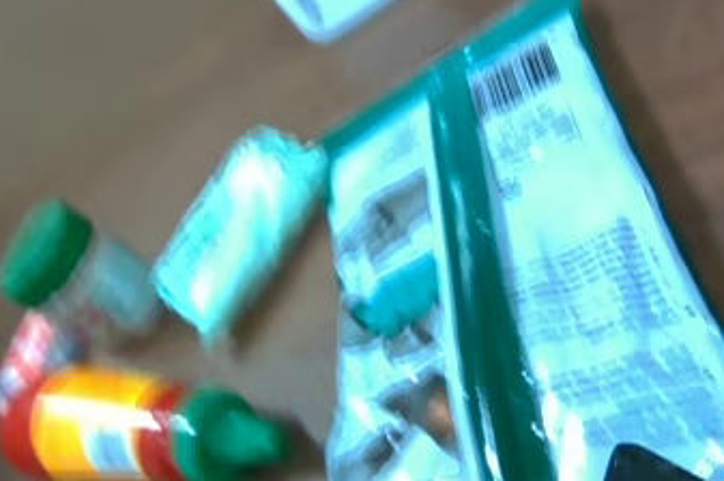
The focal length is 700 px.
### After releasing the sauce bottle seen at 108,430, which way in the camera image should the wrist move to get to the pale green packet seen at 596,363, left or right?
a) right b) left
a) right

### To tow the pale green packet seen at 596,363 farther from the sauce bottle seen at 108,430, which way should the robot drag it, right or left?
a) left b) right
b) right

